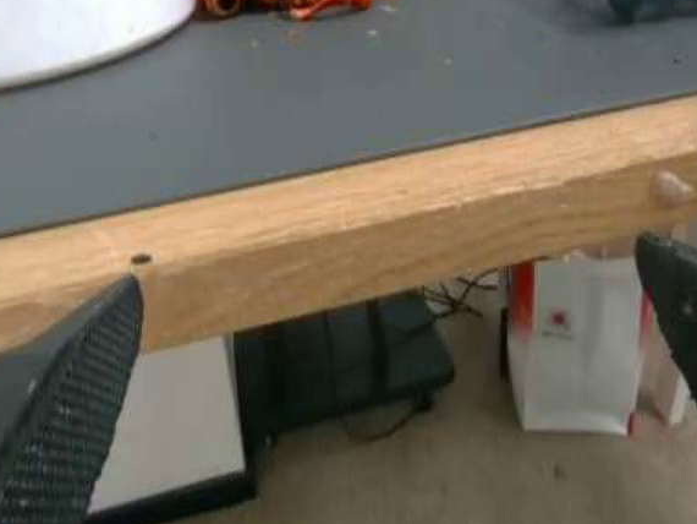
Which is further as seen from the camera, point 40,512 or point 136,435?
point 136,435

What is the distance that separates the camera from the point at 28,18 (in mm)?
275

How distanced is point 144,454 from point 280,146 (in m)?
0.956

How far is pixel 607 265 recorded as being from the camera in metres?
1.040

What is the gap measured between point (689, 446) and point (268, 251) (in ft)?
3.950

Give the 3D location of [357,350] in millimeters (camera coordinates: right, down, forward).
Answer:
(18, 144, 1303)

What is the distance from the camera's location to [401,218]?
17.9 cm

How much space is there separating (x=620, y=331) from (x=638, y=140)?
977mm

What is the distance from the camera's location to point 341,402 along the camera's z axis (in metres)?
1.215

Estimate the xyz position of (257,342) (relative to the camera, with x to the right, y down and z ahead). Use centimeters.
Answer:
(-20.5, 13.4, 133.3)

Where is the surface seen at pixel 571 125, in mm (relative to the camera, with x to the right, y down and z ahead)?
(80, -37, 212)

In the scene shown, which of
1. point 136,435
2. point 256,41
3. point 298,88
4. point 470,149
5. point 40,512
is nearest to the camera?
point 40,512

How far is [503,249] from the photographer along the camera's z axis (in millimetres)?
190

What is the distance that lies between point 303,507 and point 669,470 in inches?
26.51

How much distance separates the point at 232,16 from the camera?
1.180 feet

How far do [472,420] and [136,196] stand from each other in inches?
43.70

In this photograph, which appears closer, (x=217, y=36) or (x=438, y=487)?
(x=217, y=36)

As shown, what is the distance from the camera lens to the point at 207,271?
0.172 meters

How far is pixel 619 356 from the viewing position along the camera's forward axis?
1.105 metres

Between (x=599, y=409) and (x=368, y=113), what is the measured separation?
1069 mm

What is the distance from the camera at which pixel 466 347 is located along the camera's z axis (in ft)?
4.533

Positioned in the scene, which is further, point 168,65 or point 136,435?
point 136,435

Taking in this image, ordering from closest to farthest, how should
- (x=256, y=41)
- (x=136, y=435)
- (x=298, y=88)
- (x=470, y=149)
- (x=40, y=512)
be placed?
(x=40, y=512)
(x=470, y=149)
(x=298, y=88)
(x=256, y=41)
(x=136, y=435)
